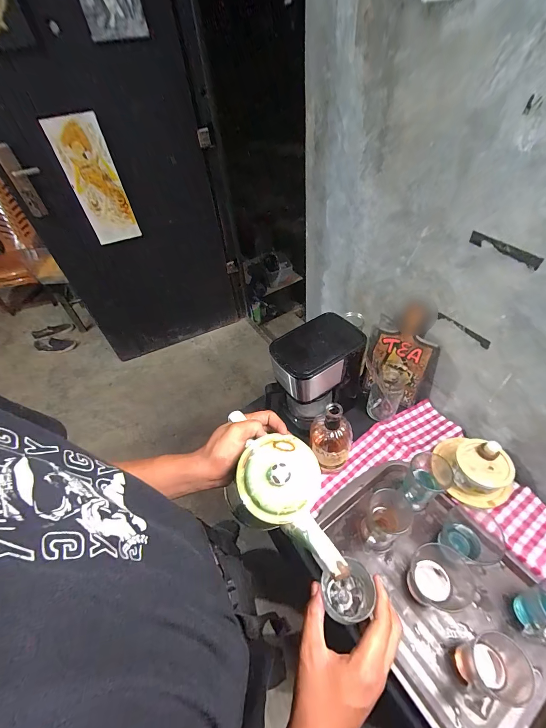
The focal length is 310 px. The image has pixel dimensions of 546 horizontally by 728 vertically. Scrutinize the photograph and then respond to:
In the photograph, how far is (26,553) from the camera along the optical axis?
0.601 feet

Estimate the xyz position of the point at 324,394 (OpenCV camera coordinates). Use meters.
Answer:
(0.124, 0.074, 0.736)

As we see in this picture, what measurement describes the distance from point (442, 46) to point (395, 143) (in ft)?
0.467

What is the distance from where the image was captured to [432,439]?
0.763 meters

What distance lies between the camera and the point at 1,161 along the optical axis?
1.062 m

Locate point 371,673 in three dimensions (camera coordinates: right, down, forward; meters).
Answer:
(0.087, 0.274, 0.272)

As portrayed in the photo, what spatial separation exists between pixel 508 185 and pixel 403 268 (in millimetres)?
264

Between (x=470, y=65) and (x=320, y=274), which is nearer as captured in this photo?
(x=470, y=65)

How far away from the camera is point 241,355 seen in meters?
1.900

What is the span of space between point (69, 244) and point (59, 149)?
438 mm

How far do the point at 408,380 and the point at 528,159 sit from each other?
496 millimetres

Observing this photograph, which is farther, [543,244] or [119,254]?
[119,254]

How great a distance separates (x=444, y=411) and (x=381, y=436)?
0.627 ft

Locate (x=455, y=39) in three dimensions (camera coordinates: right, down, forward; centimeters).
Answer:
(28.0, -49.7, 47.2)

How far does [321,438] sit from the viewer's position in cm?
66.3

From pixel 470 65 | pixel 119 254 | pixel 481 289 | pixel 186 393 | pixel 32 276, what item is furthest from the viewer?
pixel 32 276

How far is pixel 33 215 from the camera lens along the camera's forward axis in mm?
1248

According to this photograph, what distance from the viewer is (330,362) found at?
635 millimetres

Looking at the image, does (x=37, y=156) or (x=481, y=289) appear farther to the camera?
(x=37, y=156)

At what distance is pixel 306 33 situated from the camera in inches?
28.27

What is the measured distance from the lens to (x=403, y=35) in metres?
0.526

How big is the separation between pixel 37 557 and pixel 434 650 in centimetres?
64.7

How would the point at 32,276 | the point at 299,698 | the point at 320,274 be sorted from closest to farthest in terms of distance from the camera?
the point at 299,698
the point at 320,274
the point at 32,276
